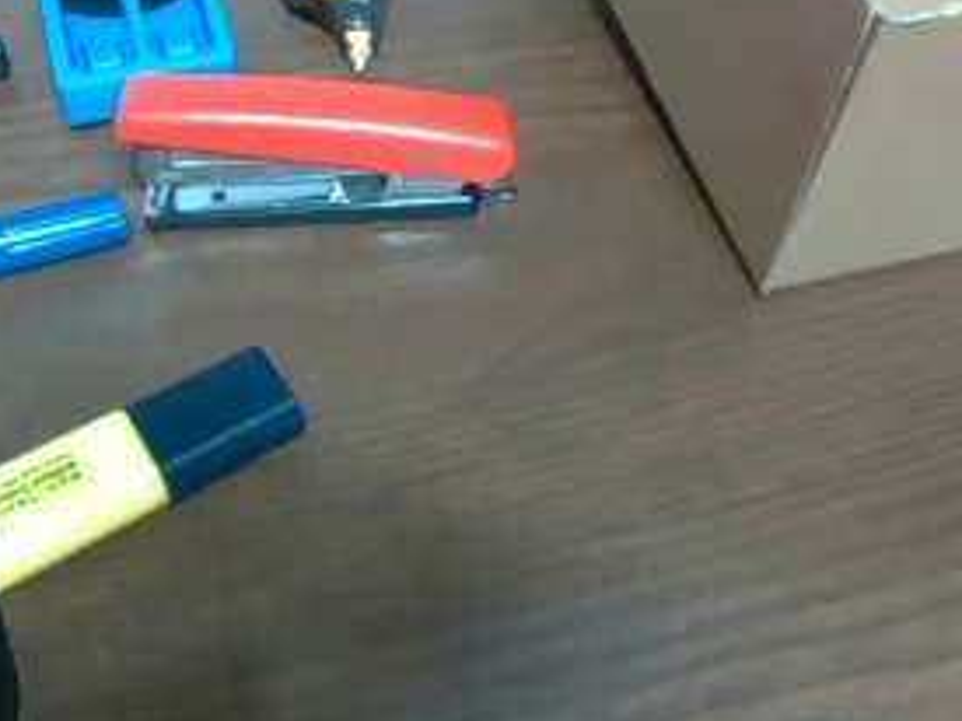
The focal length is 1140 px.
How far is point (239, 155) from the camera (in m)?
0.299
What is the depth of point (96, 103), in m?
0.334
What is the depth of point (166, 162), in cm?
30.5
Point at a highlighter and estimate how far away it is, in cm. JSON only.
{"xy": [54, 498], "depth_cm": 23.6}
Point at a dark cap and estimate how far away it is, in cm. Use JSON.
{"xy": [218, 418], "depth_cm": 25.2}
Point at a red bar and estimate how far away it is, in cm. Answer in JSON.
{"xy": [372, 127], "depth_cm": 29.9}
